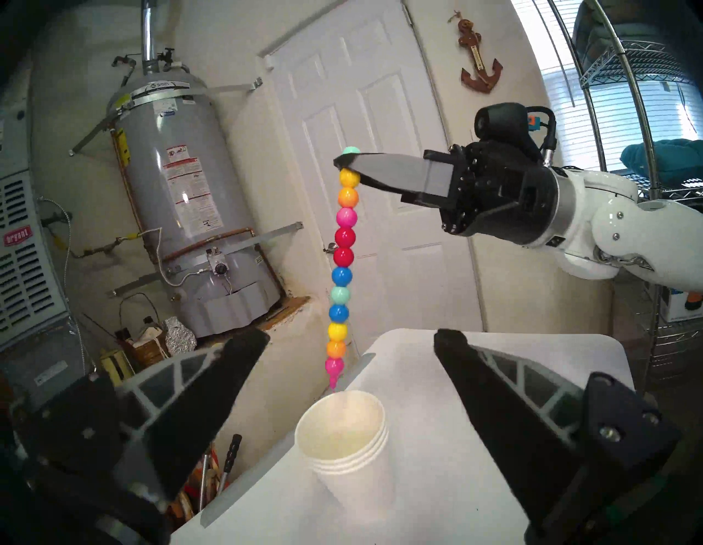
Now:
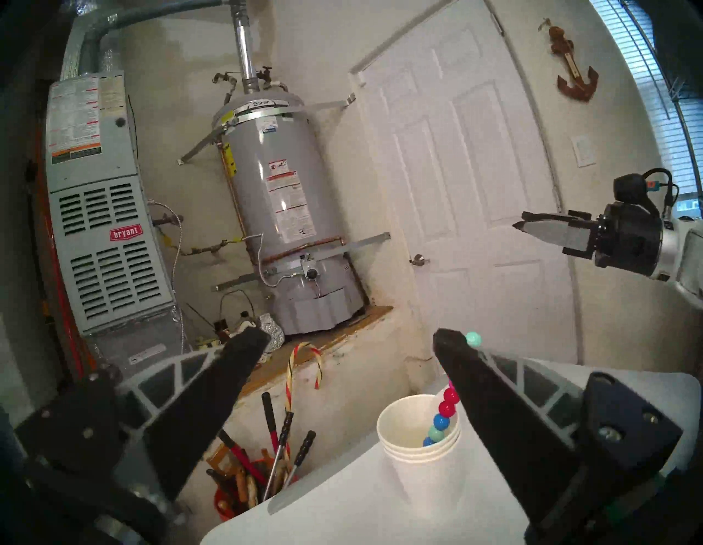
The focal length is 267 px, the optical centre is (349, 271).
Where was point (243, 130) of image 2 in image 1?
[138, 114]
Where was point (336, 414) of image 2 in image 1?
[262, 413]
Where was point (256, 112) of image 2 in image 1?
[154, 94]
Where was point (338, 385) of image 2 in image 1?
[260, 383]
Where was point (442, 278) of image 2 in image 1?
[355, 264]
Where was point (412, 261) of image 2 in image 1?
[326, 249]
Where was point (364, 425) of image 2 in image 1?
[291, 421]
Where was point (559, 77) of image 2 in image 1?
[463, 70]
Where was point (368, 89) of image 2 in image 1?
[276, 73]
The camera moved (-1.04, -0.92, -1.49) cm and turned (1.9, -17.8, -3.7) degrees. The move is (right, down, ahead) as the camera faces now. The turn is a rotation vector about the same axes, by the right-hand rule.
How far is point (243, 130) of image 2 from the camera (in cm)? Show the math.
Same point in image 1: (138, 114)
Lens distortion: too large to triangulate
Estimated depth ~ 142.4 cm
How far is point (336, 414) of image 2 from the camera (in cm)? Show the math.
Same point in image 1: (262, 413)
Lens distortion: small
Corrected for the turn = (262, 413) rotated by (-1.9, 17.8, 3.7) degrees = (338, 413)
Parallax in x = 338 - 336 = 2 px, too small to triangulate
Estimated depth ~ 135.9 cm
